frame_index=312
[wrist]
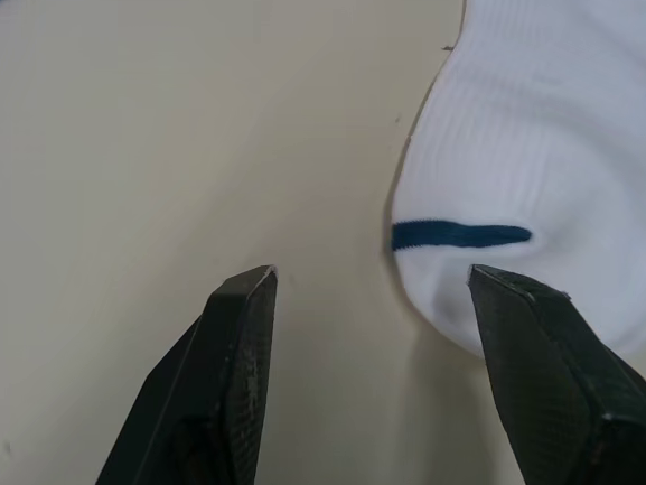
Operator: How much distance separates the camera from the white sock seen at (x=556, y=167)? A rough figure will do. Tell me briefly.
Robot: 141mm, roughly.
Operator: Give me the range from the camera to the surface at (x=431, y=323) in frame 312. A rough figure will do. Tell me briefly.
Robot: Roughly 117mm from the viewpoint.
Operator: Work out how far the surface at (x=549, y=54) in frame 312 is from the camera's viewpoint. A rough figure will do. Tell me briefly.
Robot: 175mm, roughly.
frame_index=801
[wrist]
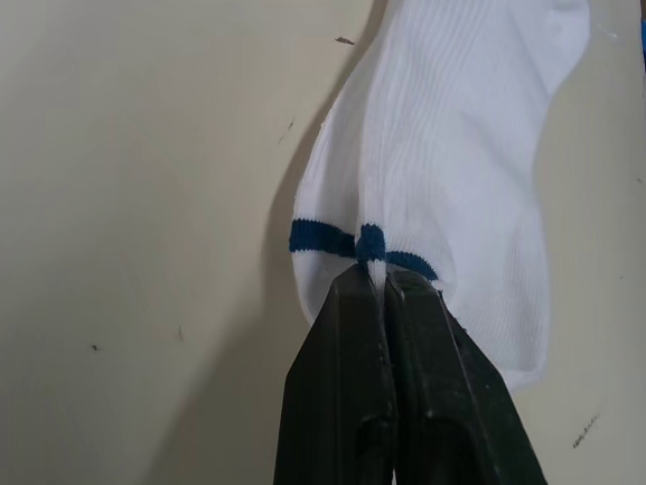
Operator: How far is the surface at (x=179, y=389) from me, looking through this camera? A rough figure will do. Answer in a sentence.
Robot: The camera is 100mm from the surface at (x=179, y=389).
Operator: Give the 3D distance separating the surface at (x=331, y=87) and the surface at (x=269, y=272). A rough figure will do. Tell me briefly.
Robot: 71mm or so.
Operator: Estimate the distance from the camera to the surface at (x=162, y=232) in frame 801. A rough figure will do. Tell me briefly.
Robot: Approximately 111mm.
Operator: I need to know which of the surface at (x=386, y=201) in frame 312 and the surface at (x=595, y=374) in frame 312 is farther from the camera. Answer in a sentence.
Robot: The surface at (x=386, y=201) in frame 312 is more distant.
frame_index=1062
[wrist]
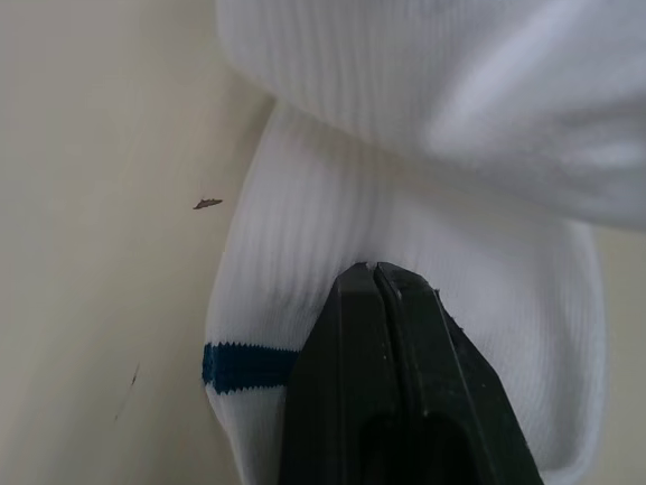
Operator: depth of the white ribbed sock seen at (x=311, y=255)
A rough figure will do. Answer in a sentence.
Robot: It's 92mm away.
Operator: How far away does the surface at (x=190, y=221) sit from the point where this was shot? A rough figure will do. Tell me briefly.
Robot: 108mm.
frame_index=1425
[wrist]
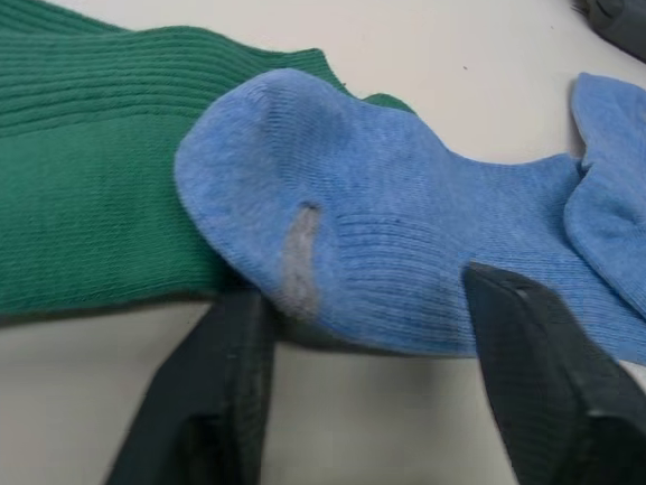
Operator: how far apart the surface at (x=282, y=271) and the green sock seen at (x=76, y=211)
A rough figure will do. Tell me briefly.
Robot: Roughly 42mm.
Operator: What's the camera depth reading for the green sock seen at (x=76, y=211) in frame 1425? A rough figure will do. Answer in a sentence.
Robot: The depth is 88mm.
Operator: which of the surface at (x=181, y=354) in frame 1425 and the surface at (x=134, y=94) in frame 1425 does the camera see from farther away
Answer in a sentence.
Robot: The surface at (x=134, y=94) in frame 1425 lies farther out.
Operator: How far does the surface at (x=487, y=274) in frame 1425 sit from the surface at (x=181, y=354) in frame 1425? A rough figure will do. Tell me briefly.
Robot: Close to 58mm.
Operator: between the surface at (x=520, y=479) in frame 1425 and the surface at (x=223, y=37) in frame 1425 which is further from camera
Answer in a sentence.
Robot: The farther one is the surface at (x=223, y=37) in frame 1425.
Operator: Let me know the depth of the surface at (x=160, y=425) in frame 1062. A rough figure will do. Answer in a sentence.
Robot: It's about 90mm away.
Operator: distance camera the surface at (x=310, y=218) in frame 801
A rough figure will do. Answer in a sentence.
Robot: The depth is 108mm.
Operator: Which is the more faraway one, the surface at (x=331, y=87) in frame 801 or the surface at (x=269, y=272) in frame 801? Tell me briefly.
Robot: Farther: the surface at (x=331, y=87) in frame 801
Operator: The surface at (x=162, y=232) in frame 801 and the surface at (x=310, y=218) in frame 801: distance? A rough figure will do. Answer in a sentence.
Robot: I'd say 37mm.
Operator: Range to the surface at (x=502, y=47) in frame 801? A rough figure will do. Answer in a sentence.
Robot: The camera is 163mm from the surface at (x=502, y=47) in frame 801.
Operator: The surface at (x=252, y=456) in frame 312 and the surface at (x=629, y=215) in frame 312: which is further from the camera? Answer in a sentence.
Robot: The more distant is the surface at (x=629, y=215) in frame 312.
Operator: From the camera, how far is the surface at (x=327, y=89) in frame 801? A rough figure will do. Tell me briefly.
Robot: Roughly 148mm from the viewpoint.
